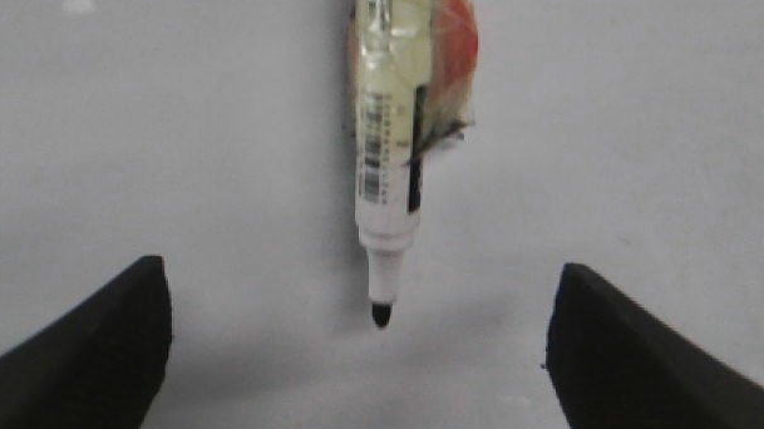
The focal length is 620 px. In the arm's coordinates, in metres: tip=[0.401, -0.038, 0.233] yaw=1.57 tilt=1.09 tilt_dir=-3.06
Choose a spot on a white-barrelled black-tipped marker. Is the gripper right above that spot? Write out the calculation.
White-barrelled black-tipped marker: at (388, 103)
Where the gripper would land: (391, 421)
Offset right in the picture ≈ 0.007 m
Offset up in the picture ≈ 0.037 m
Picture right, in the arm's axes = (cos(yaw), sin(yaw)) = (cos(1.57), sin(1.57)) = (0.001, 1.000)
Picture up, in the arm's axes = (-sin(yaw), cos(yaw)) = (-1.000, 0.001)
Move = offset right × picture right + offset up × picture up = 0.007 × (0.001, 1.000) + 0.037 × (-1.000, 0.001) = (-0.037, 0.007) m
Goal = tip + move = (0.401, -0.038) + (-0.037, 0.007) = (0.364, -0.031) m
Length of the move = √((-0.037)² + 0.007²) = 0.038 m
Lined up (within 0.02 m)? 0.038 ≥ 0.02, so no
